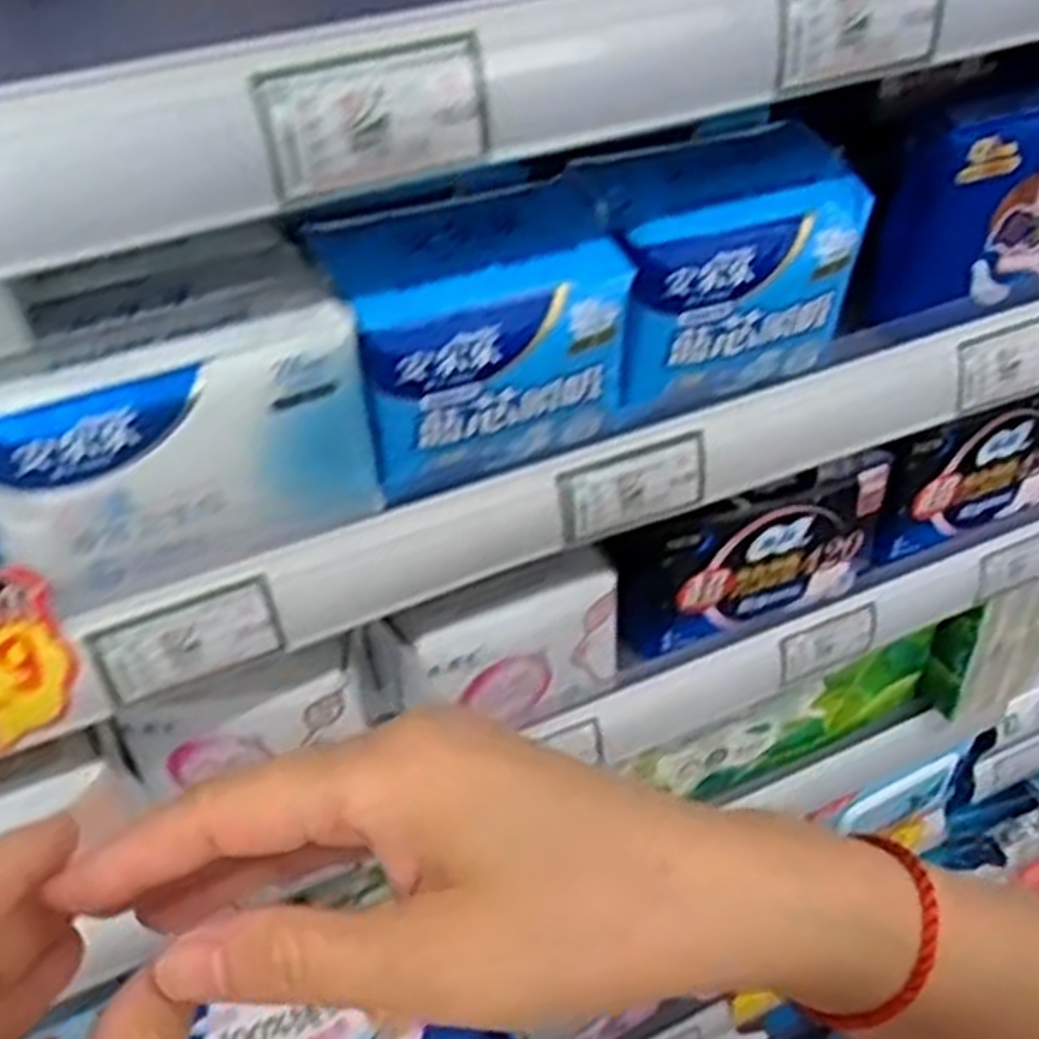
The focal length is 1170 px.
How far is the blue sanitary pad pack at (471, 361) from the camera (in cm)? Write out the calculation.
Edges: (359, 357), (634, 275)
Actual span ≈ 10.8 cm
Span in the image = sqrt((634 - 359)^2 + (357 - 275)^2) = 287 px
Depth = focal length * actual span / span in the image = 1170 * 10.8 / 287 = 44.0 cm
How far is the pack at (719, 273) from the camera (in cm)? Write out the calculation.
Edges: (622, 250), (872, 198)
Actual span ≈ 10.3 cm
Span in the image = sqrt((872 - 622)^2 + (250 - 198)^2) = 255 px
Depth = focal length * actual span / span in the image = 1170 * 10.3 / 255 = 47.3 cm
